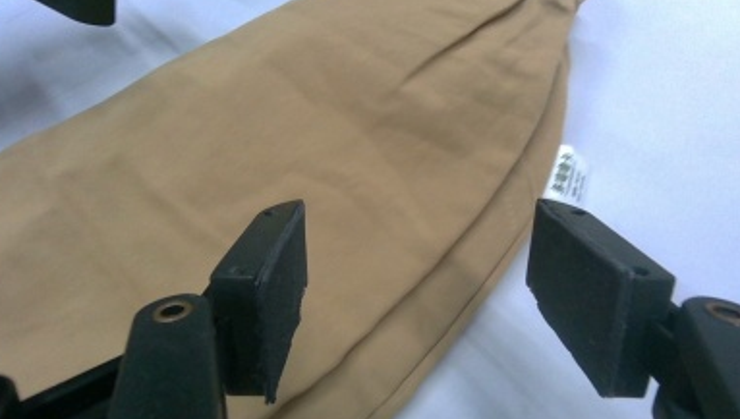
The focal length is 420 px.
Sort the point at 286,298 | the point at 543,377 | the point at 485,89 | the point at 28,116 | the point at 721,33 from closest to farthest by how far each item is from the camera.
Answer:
the point at 286,298 → the point at 543,377 → the point at 485,89 → the point at 721,33 → the point at 28,116

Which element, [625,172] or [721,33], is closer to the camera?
[625,172]

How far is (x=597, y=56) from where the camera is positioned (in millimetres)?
191

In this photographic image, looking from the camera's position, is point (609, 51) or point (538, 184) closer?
point (538, 184)

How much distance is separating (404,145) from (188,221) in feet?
0.28

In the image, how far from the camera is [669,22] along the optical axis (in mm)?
196

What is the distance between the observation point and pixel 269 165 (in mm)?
159

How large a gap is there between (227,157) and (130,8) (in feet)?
0.68

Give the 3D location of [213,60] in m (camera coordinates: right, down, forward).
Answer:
(-0.064, -0.060, 0.171)

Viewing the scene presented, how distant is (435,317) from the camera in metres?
0.14

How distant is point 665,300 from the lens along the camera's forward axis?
0.07 m

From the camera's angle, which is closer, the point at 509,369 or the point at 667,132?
the point at 509,369

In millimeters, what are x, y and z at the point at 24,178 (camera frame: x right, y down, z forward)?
(-138, -12, 169)

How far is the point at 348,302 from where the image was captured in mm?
143

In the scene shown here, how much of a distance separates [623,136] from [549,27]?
5.1 cm

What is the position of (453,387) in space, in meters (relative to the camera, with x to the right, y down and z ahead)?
(0.025, 0.053, 0.124)

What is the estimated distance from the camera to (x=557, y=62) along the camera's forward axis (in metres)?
0.15

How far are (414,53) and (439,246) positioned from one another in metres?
0.07

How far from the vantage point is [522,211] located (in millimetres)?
148

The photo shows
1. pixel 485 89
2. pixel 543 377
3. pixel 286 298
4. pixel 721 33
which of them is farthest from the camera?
pixel 721 33

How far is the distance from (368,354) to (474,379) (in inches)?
1.32

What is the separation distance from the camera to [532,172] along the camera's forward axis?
155mm

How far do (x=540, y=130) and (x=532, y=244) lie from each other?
80mm
